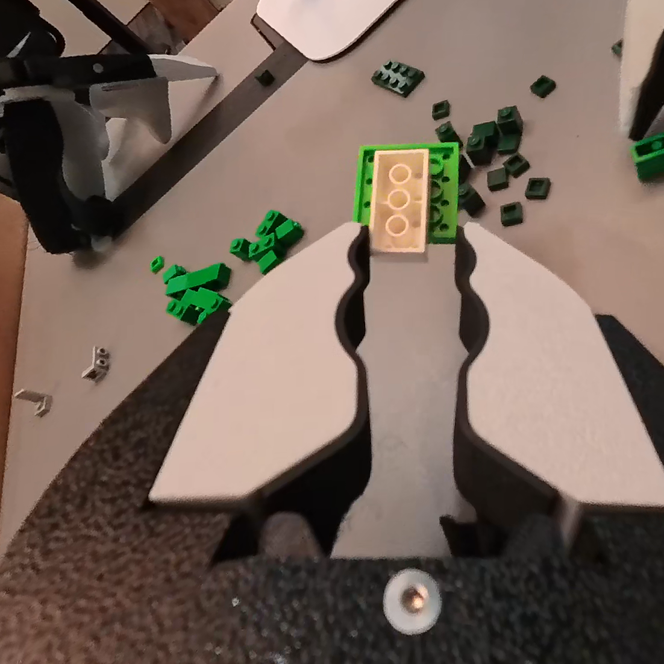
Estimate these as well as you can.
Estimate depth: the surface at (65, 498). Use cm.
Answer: 7.2 cm.
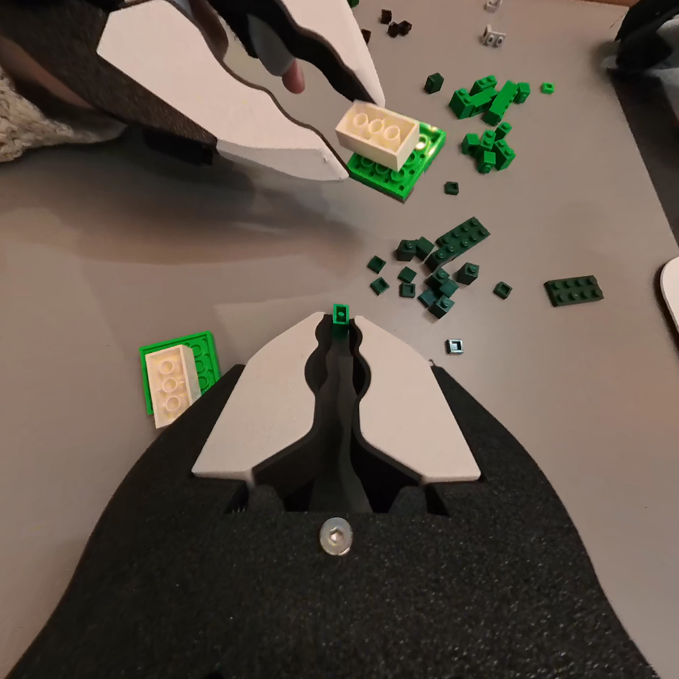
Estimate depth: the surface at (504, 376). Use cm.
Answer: 15.4 cm.
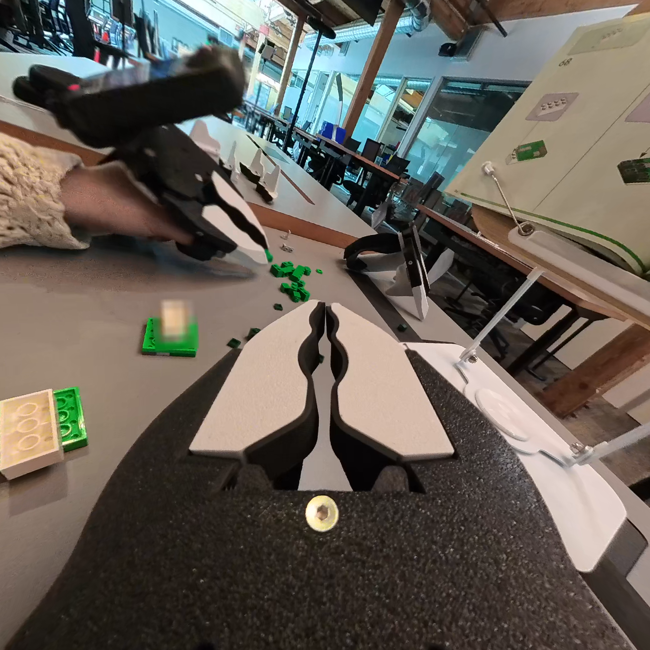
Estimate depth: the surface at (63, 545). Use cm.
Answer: 10.3 cm.
